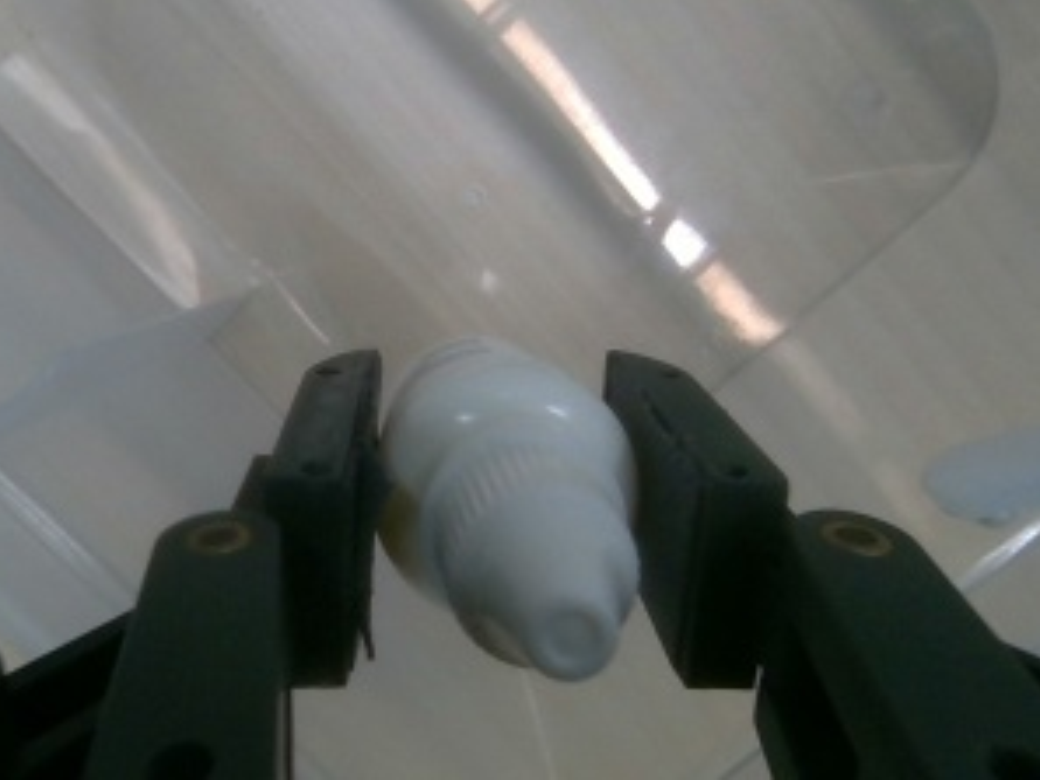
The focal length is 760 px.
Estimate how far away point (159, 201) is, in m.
0.178
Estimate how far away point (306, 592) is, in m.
0.076
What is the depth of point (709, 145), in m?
0.176
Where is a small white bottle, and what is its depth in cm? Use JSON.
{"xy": [509, 522], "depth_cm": 7.4}
